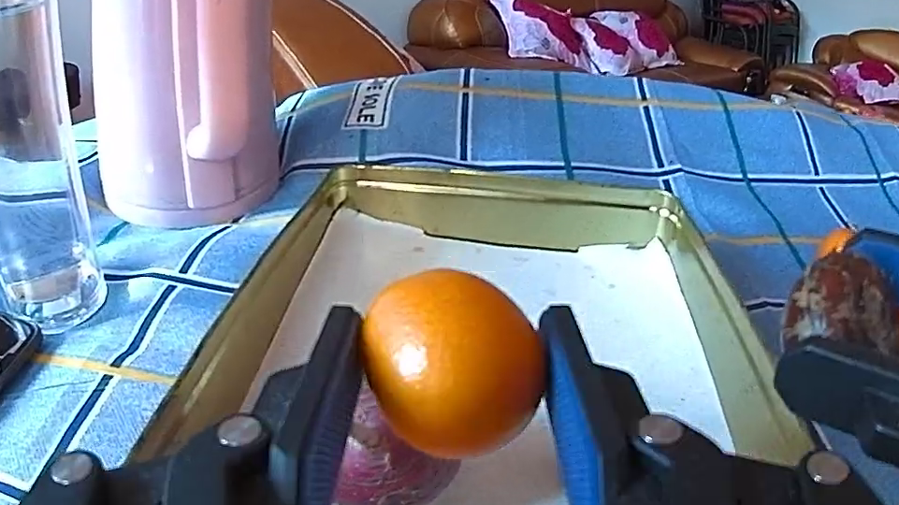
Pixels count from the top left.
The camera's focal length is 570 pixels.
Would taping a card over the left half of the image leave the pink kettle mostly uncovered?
No.
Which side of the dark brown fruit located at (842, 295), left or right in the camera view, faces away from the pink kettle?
Right.
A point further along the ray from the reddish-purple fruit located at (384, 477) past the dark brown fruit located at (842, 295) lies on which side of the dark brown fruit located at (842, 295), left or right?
Right.
